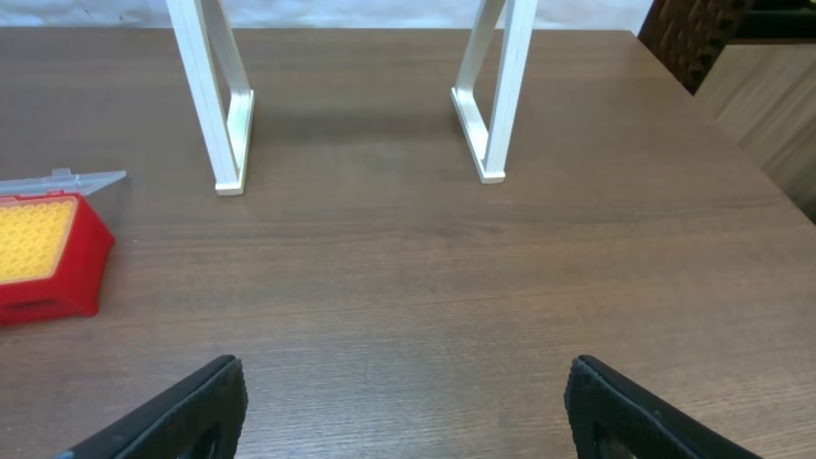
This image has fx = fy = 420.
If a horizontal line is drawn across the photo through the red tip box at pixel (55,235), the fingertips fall below it.
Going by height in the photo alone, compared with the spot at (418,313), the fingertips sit lower.
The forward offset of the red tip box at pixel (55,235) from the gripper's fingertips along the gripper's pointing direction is 0.206m.
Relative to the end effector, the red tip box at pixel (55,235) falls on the left.
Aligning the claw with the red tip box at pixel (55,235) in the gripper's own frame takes 0.274m to the left and 0.076m down.
